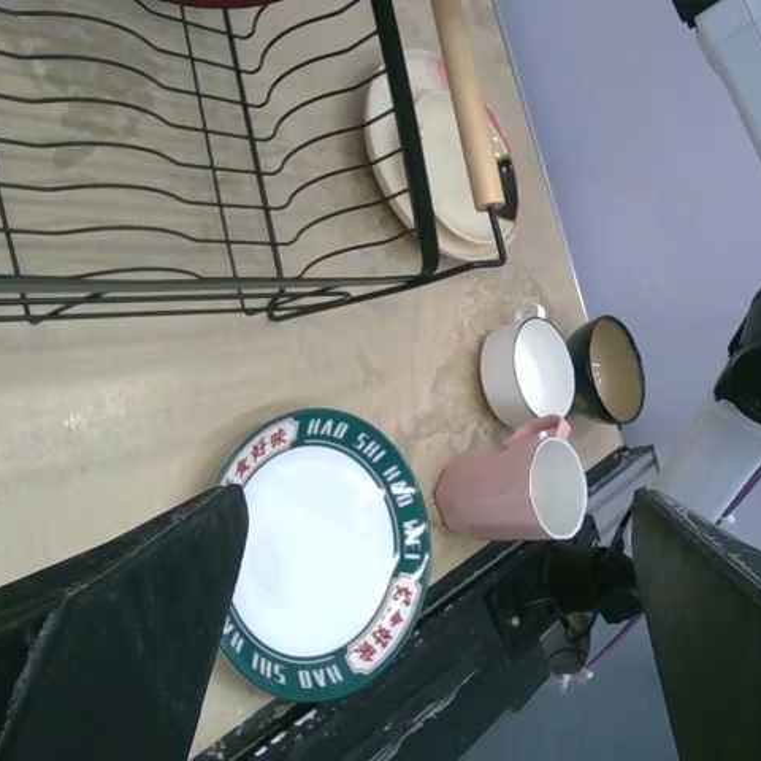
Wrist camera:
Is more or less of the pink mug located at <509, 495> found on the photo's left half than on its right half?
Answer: Less
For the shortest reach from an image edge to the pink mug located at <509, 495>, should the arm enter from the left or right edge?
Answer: Right
